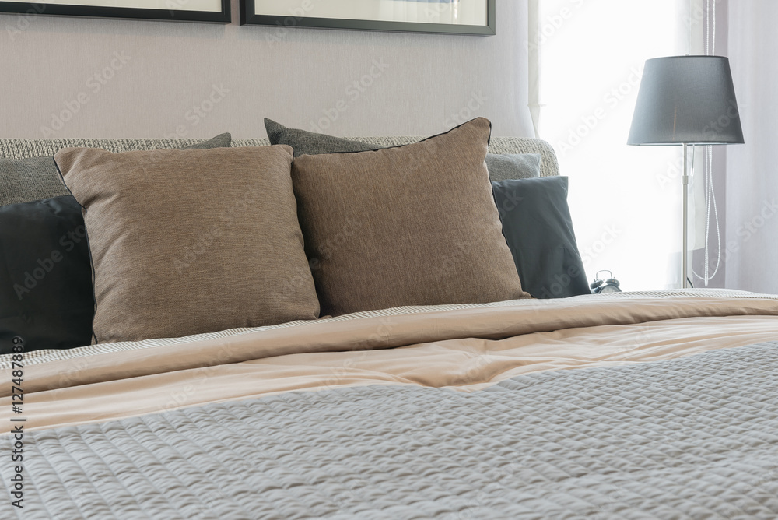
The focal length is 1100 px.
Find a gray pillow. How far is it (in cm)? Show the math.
Pixel: (351, 145)
Edge pixels: (269, 134), (537, 169)
Size in pixels = √((537 − 269)² + (169 − 134)²) = 270 px
True size ≈ 59.9 cm
Depth = focal length × true size / size in pixels = 1100 × 59.9 / 270 = 244.0 cm
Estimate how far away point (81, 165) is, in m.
2.094
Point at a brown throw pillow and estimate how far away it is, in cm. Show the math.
Pixel: (190, 239)
Edge pixels: (64, 180), (309, 269)
Size in pixels = √((309 − 64)² + (269 − 180)²) = 261 px
True size ≈ 48.8 cm
Depth = focal length × true size / size in pixels = 1100 × 48.8 / 261 = 205.7 cm
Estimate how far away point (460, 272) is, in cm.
218.1
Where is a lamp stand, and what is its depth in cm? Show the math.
Pixel: (685, 223)
Edge pixels: (684, 287), (685, 144)
Size in pixels = √((685 − 684)² + (287 − 144)²) = 143 px
True size ≈ 39.3 cm
Depth = focal length × true size / size in pixels = 1100 × 39.3 / 143 = 302.3 cm
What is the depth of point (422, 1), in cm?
289.1
